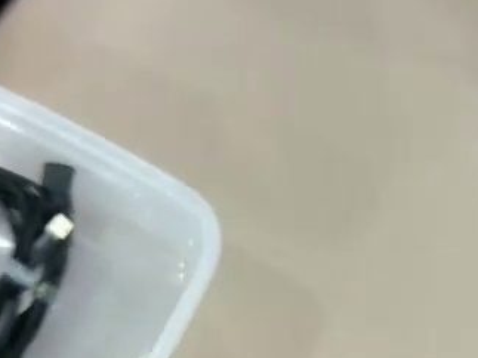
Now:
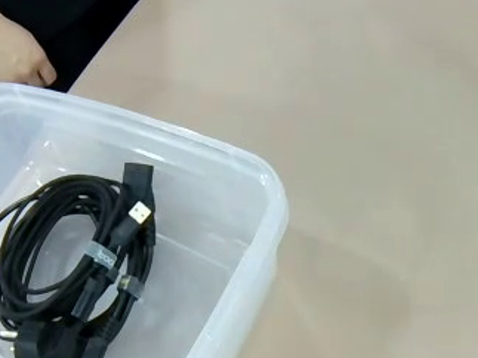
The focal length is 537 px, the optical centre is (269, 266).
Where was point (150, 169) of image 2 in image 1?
[71, 172]
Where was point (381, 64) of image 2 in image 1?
[320, 60]
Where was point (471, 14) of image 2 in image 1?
[421, 15]
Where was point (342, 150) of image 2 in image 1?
[270, 154]
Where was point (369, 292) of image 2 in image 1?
[285, 312]
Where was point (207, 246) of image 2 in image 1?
[124, 249]
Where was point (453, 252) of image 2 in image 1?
[371, 278]
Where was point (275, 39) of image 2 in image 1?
[212, 13]
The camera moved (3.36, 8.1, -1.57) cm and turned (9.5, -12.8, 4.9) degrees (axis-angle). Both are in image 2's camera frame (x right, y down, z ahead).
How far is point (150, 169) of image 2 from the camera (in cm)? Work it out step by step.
In image 1: (71, 172)
Lens distortion: too large to triangulate
Estimated depth ≈ 40.8 cm
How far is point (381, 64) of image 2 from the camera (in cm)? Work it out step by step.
In image 1: (320, 60)
Lens distortion: too large to triangulate
Estimated depth ≈ 51.9 cm
